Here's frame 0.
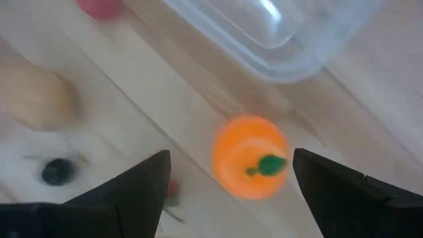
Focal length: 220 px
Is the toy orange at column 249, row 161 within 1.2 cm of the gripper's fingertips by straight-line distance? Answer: no
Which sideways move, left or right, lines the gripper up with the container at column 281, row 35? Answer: right
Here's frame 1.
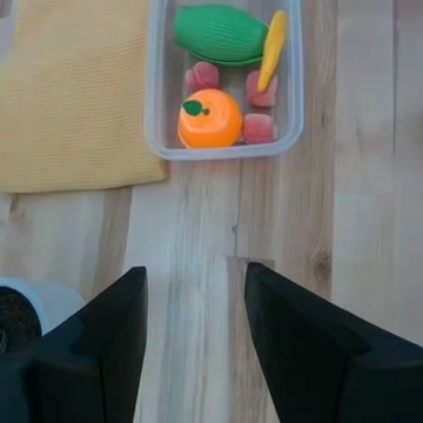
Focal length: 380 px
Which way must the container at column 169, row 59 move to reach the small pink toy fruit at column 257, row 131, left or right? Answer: right
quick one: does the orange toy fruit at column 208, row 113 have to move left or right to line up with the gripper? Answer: left
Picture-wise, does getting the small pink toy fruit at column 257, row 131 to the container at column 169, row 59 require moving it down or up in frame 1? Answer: up
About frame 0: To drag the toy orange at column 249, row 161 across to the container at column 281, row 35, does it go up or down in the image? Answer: up
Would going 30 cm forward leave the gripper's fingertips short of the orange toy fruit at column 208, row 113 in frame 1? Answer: no
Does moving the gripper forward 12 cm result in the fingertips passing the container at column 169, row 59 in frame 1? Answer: no
